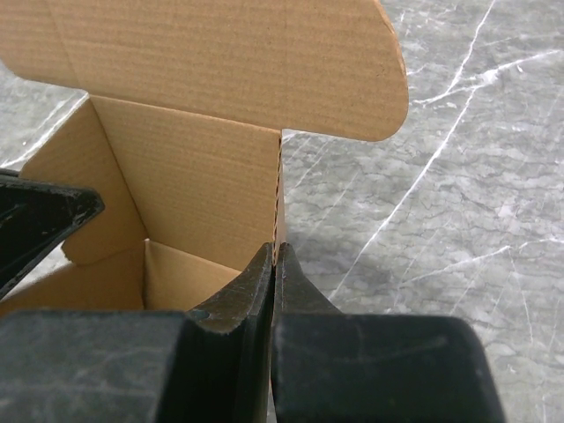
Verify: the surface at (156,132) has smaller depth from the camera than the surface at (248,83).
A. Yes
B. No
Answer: B.
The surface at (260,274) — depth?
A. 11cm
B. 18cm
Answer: A.
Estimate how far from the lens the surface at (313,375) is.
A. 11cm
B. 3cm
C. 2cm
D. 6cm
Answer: B.
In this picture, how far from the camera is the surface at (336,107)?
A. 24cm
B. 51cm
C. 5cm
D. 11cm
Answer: D.
